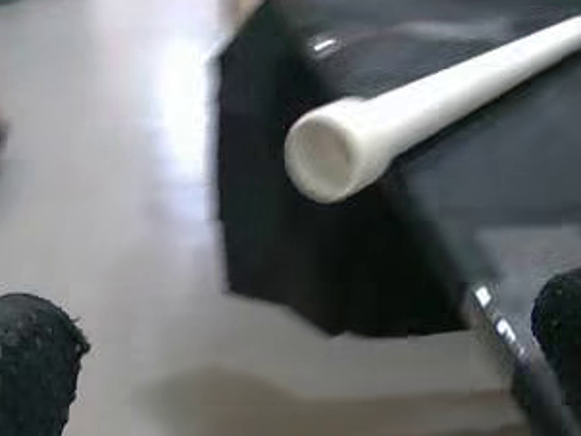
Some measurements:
The camera sees pixel (226, 241) at a depth of 105.3 cm.
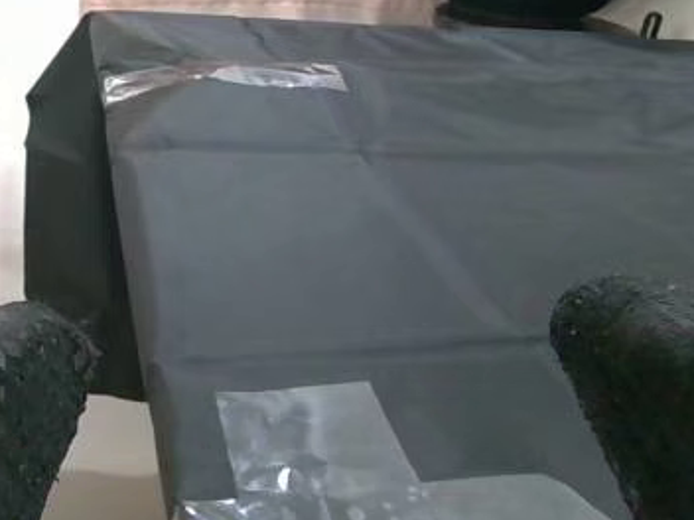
The camera sees pixel (665, 32) at a depth of 118.3 cm.
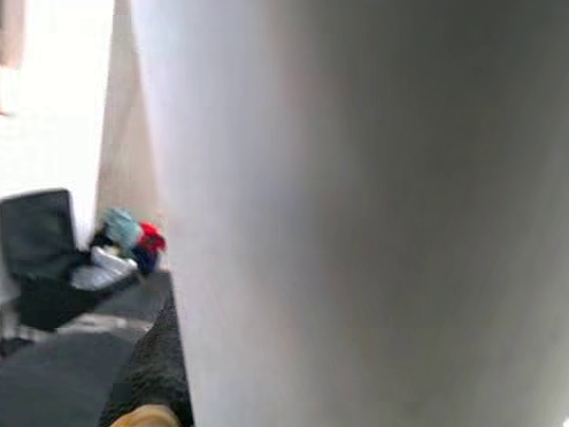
The camera sees pixel (469, 220) at a depth of 4.2 cm.
